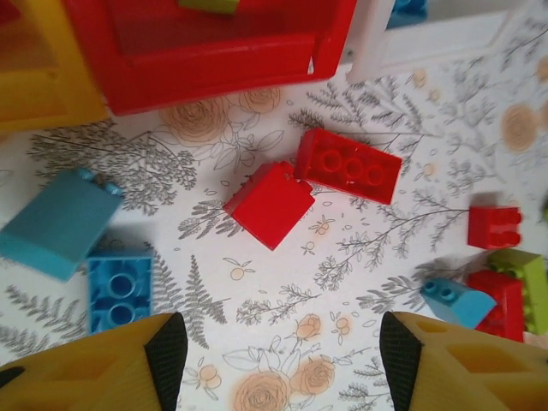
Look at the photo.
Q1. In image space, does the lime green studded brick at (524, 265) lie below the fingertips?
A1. no

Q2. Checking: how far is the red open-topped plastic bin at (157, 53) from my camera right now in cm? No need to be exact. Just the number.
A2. 14

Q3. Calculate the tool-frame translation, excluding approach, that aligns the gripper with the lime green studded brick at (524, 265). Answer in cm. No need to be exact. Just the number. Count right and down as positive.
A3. 18, 8

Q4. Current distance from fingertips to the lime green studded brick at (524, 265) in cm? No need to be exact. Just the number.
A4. 24

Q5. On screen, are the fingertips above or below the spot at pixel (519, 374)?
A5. above

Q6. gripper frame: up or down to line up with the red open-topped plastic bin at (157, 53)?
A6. up

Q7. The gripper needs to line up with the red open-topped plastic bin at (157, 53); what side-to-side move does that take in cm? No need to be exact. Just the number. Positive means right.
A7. -5

